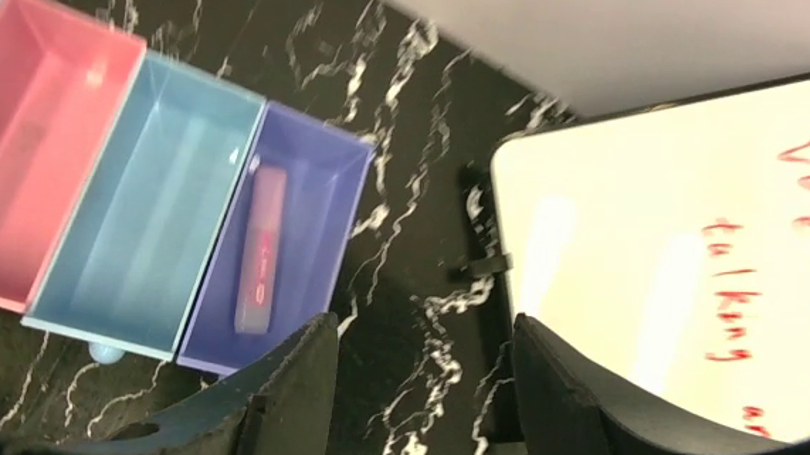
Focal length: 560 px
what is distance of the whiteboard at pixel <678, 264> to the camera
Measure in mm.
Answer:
It's 414mm away.
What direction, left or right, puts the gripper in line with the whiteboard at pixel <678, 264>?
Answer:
It's right for the whiteboard at pixel <678, 264>.
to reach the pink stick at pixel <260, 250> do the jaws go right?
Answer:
no
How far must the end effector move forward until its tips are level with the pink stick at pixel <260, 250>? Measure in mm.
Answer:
Roughly 161mm ahead of the tips.
